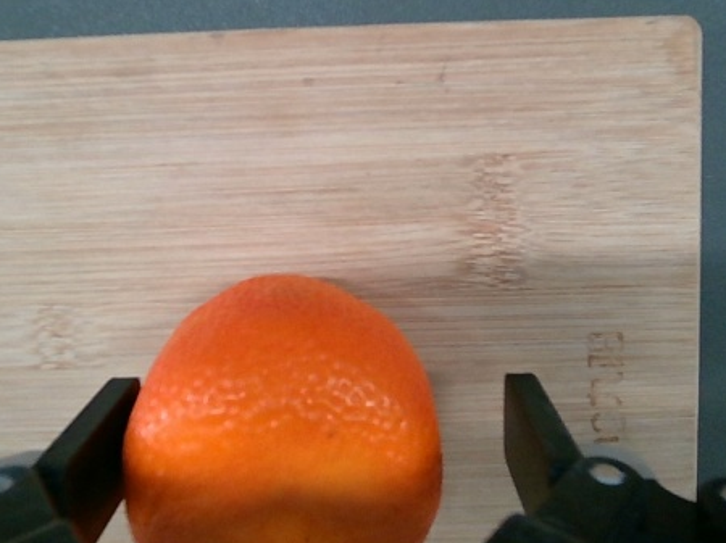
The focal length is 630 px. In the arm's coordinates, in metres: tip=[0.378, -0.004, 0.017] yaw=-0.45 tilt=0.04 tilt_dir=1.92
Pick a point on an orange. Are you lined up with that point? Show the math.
Orange: at (279, 424)
Going straight down, the gripper lands at: (327, 417)
Offset right in the picture ≈ -0.004 m
Offset up in the picture ≈ 0.020 m
Picture right, in the arm's axes = (cos(yaw), sin(yaw)) = (cos(-0.45), sin(-0.45)) = (0.900, -0.435)
Picture up, in the arm's axes = (-sin(yaw), cos(yaw)) = (0.435, 0.900)
Move = offset right × picture right + offset up × picture up = -0.004 × (0.900, -0.435) + 0.020 × (0.435, 0.900) = (0.005, 0.020) m
Goal = tip + move = (0.378, -0.004) + (0.005, 0.020) = (0.383, 0.016) m
Distance to move = √(0.005² + 0.020²) = 0.021 m
Lined up (within 0.02 m)? 0.021 ≥ 0.02, so no
